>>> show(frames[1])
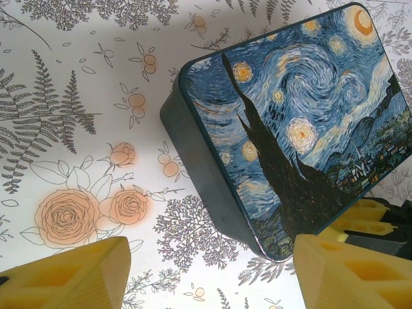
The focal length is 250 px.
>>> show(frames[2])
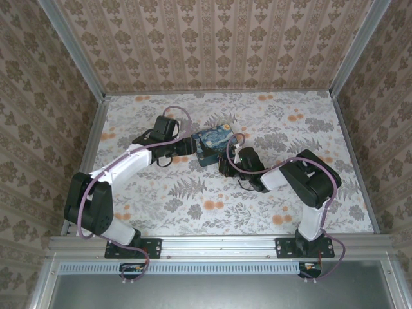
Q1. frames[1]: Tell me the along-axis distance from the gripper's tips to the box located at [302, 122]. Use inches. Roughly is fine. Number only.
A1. 3

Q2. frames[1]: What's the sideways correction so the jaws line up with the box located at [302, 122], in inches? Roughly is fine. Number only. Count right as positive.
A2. +2

